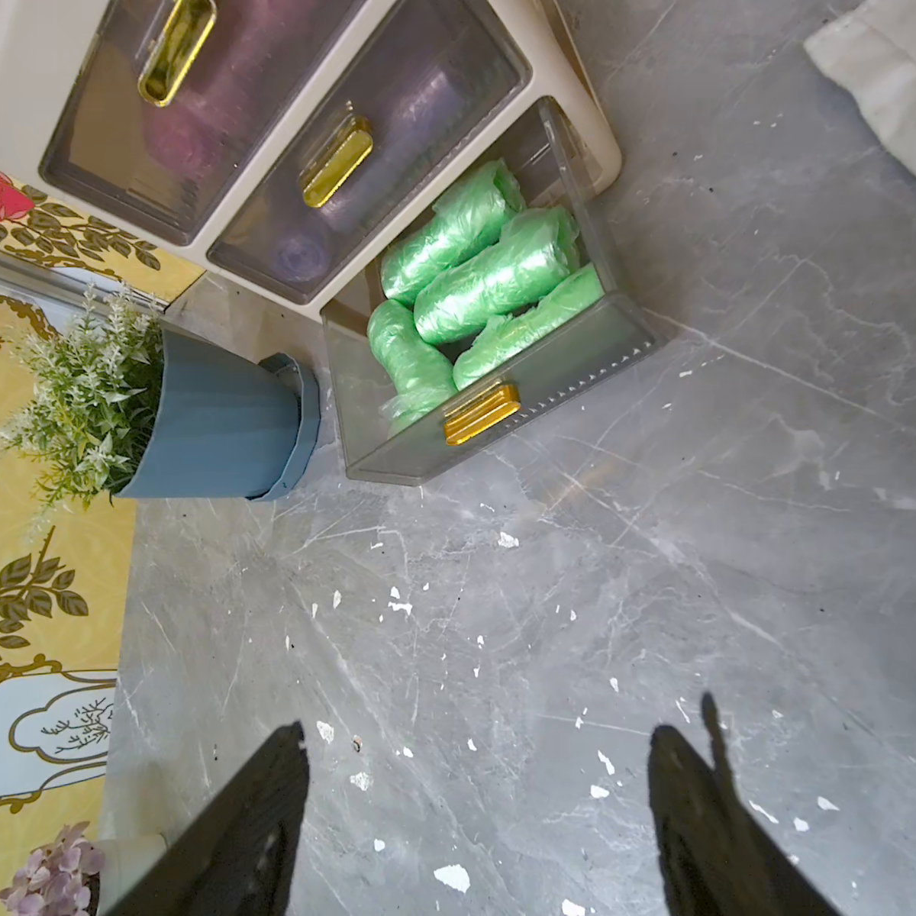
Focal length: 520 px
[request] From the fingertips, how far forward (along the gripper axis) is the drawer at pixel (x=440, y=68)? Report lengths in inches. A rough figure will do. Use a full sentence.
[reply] In the pointing direction, the distance still to close between the jaws and the drawer at pixel (x=440, y=68) is 8 in.
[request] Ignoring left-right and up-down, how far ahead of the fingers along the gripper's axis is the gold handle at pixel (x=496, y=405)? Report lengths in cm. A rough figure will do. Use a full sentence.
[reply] The approach-axis offset between the TCP and the gold handle at pixel (x=496, y=405) is 19 cm.
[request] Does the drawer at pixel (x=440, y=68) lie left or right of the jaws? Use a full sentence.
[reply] Horizontally, the drawer at pixel (x=440, y=68) is offset from the gripper to the left.
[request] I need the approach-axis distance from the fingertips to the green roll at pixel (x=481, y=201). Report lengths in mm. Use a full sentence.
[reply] Ignoring sideways offset, the green roll at pixel (x=481, y=201) is ahead of the fingertips along the gripper's axis by 270 mm.
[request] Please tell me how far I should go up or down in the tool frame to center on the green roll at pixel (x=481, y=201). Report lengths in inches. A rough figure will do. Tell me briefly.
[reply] You'd move 3 in up.
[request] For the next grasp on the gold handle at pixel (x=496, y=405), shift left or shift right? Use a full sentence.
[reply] For alignment with the gold handle at pixel (x=496, y=405), the direction of travel is right.
